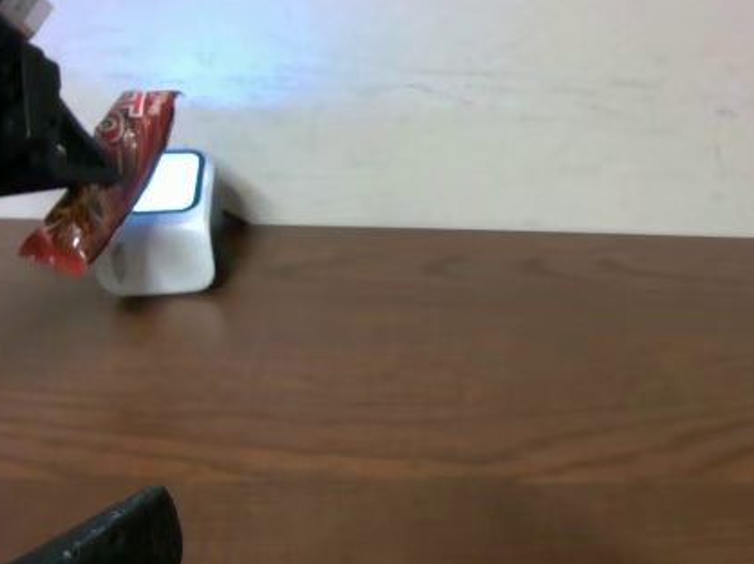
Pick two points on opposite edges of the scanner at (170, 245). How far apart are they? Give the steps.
True size ≈ 11.7 cm
Edges: (139, 296), (214, 175)
Size in the image = √((214 − 139)² + (296 − 175)²) = 142 px
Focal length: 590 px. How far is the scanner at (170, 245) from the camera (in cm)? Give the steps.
Distance from the camera = focal length × true size ÷ size in the image = 590 × 11.7 ÷ 142 = 48.6 cm
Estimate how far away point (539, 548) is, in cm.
28.2
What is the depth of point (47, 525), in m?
0.28
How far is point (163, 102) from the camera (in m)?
0.43
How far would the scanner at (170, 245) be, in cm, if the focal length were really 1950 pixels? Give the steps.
Distance from the camera = focal length × true size ÷ size in the image = 1950 × 11.7 ÷ 142 = 160.7 cm
